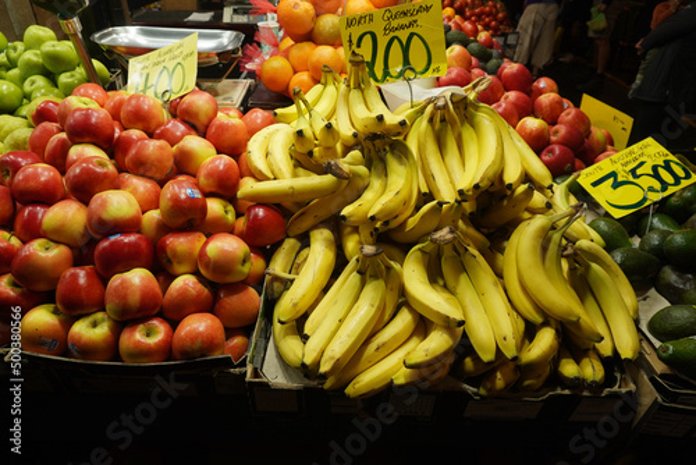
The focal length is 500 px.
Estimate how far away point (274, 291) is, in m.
0.728
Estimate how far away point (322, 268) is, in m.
0.705
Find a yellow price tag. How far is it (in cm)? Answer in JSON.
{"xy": [166, 70], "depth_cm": 102.4}
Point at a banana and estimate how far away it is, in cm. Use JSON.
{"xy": [492, 300], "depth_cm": 64.6}
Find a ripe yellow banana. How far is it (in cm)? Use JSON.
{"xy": [357, 322], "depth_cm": 62.5}
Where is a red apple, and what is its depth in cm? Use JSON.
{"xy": [41, 263], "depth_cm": 68.5}
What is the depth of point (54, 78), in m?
1.224
